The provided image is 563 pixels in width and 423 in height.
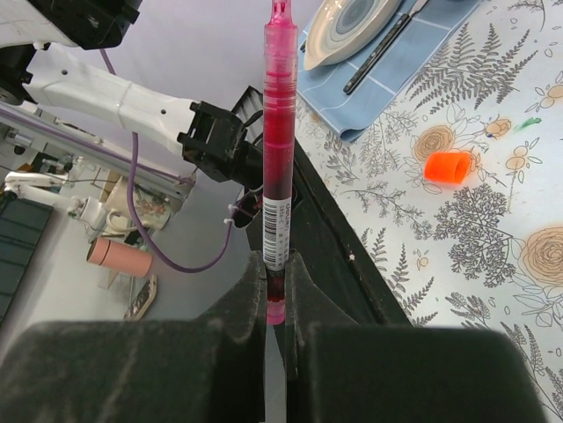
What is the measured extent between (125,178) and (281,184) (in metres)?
0.80

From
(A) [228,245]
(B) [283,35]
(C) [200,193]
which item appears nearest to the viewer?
(B) [283,35]

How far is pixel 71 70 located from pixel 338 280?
39.8cm

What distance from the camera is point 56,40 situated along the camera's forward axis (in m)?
0.28

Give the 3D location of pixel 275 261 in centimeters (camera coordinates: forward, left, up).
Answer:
(12.7, 0.2, -1.7)

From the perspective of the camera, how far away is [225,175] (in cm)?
48.4

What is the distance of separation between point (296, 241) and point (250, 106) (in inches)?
16.36

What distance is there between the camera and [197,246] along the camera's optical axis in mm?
662

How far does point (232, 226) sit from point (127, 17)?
0.37m

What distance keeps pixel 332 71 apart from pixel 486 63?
0.24m

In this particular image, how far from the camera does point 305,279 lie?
0.11 m

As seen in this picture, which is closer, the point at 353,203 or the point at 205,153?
the point at 353,203

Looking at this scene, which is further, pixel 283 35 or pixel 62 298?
pixel 62 298

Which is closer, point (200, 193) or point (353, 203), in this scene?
point (353, 203)

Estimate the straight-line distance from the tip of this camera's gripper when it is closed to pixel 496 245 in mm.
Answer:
186

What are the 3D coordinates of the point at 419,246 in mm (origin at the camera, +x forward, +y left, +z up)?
(296, -118, -27)

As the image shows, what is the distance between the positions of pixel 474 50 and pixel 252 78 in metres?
0.51

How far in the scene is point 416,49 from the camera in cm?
39.4

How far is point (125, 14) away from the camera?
0.24 m

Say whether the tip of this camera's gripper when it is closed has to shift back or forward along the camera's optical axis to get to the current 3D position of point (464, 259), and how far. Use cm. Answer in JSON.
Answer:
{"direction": "forward", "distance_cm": 11.3}

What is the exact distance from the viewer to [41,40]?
296mm

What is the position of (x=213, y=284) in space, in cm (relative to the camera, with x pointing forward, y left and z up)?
(55.6, 11.0, -11.1)

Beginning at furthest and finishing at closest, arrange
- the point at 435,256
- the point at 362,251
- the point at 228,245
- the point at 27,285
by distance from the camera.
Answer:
the point at 27,285
the point at 228,245
the point at 362,251
the point at 435,256

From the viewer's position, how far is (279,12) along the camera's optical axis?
88mm

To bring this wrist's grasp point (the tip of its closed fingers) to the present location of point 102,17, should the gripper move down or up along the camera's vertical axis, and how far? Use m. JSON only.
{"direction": "up", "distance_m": 0.157}

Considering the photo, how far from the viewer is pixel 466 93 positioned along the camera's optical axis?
0.32m

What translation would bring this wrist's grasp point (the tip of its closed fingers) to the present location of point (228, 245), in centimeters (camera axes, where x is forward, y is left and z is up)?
(41.8, 8.6, -3.0)
